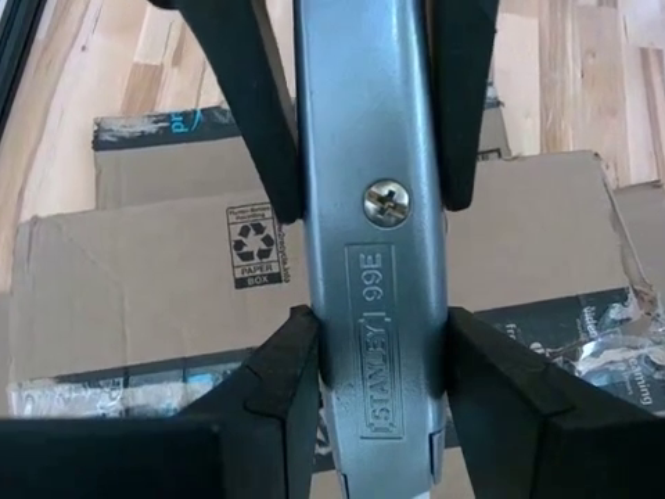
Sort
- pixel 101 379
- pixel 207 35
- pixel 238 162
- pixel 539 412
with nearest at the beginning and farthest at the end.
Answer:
pixel 539 412 → pixel 207 35 → pixel 101 379 → pixel 238 162

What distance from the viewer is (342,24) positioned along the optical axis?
0.090 meters

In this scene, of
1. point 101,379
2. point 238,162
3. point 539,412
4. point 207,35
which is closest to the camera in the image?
point 539,412

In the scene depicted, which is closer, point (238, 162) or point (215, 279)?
point (215, 279)

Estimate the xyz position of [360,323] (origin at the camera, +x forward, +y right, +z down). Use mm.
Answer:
(96, 6, 16)

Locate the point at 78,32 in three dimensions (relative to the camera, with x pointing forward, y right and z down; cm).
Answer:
(44.0, -24.7, -21.1)

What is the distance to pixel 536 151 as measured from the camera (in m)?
0.420

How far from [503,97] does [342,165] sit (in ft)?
1.325

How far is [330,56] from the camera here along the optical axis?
0.090 m

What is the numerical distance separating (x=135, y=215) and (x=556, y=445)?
27.2cm

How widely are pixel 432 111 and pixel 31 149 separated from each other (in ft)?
1.416

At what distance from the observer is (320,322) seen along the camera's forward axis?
98 mm

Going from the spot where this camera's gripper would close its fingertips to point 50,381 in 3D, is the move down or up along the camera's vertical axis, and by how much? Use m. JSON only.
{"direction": "down", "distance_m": 0.054}

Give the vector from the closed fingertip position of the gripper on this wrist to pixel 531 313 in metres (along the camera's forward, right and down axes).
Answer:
(0.165, 0.111, 0.020)

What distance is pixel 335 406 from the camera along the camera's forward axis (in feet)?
0.332

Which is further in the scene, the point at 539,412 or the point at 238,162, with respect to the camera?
the point at 238,162

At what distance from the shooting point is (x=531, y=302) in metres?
0.277

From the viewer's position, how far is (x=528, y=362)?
0.245ft

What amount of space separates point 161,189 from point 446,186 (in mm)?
347

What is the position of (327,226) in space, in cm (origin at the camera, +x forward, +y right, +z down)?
(9.5, -0.1, -0.5)

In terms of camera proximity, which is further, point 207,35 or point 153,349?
point 153,349

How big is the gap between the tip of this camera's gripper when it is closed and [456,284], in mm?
182

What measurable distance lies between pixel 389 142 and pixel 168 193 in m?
0.341

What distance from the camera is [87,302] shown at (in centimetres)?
26.4

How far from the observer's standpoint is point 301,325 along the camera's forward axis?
9.3 centimetres

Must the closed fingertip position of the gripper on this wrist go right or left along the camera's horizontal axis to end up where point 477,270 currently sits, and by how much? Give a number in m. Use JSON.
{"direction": "right", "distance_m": 0.079}

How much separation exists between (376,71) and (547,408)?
0.068 metres
